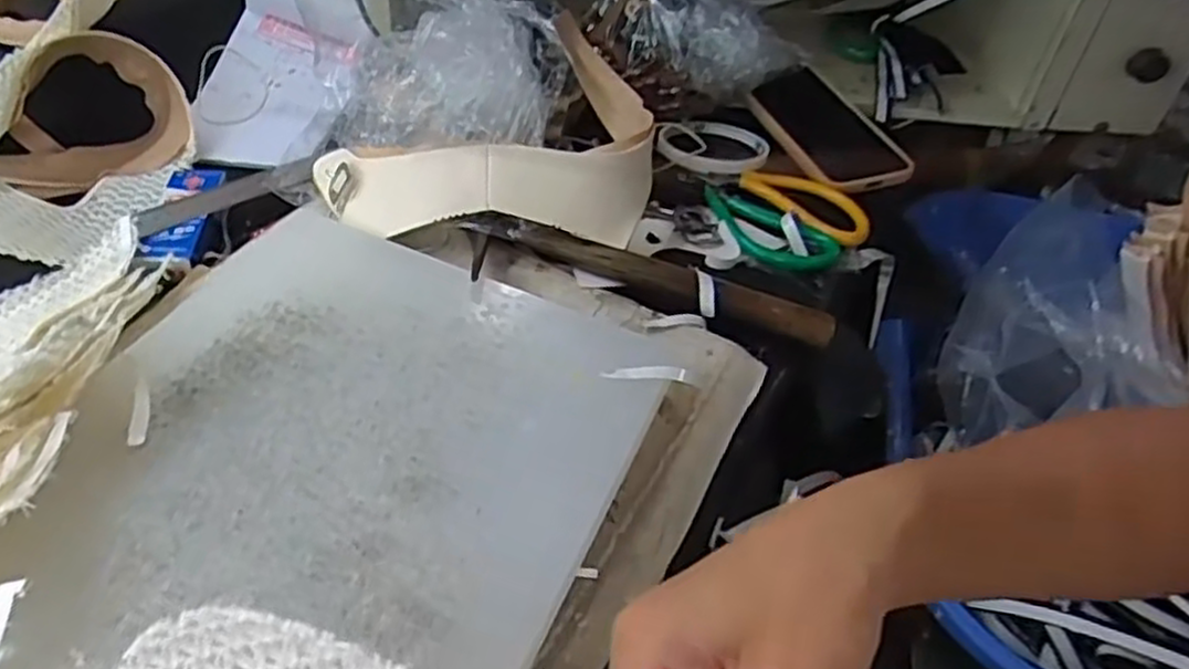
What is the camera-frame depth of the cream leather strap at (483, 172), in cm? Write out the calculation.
Edges: (313, 163), (652, 163)
Real size parallel to the image plane: about 24.4 cm
Size in pixels = 652 - 313 = 339 px
Focal length: about 800 px
Distance = focal length * real size / size in pixels = 800 * 24.4 / 339 = 57.6 cm
